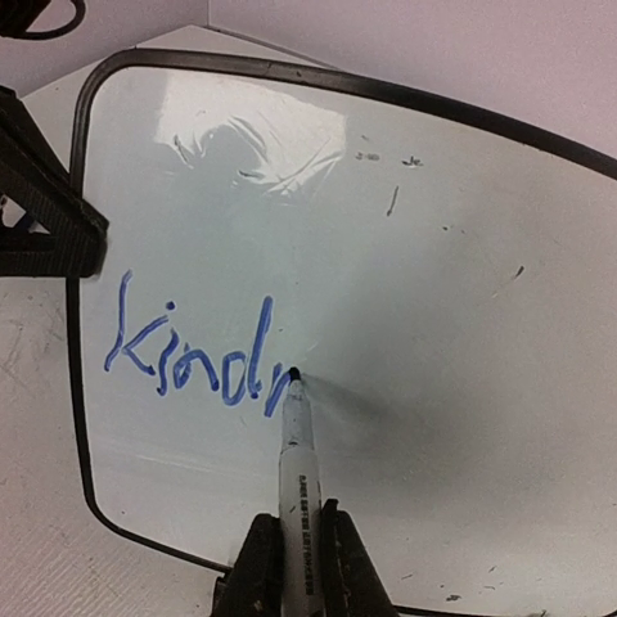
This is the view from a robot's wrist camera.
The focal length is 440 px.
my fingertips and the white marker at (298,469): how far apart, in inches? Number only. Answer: 0.6
